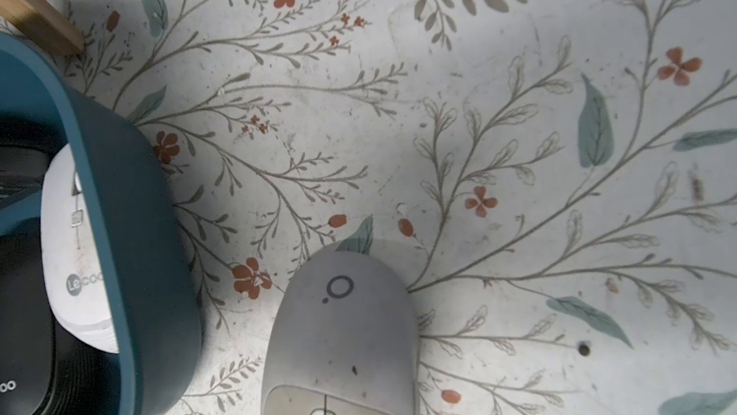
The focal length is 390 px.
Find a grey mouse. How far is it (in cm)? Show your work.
Pixel: (338, 403)
Endpoints: (262, 390), (416, 393)
Size in pixels = √((416 − 262)² + (393 − 390)²) = 154 px
Real size ≈ 6.0 cm
Distance = focal length × real size ÷ size in pixels = 390 × 6.0 ÷ 154 = 15.2 cm
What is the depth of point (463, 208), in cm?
16.9
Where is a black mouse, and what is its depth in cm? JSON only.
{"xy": [27, 367], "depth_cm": 17.4}
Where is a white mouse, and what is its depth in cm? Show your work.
Pixel: (69, 257)
Endpoints: (49, 166), (88, 344)
Size in pixels = √((88 − 49)² + (344 − 166)²) = 182 px
Real size ≈ 7.8 cm
Distance = focal length × real size ÷ size in pixels = 390 × 7.8 ÷ 182 = 16.7 cm
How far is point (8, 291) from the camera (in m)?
0.183
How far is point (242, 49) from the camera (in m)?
0.187
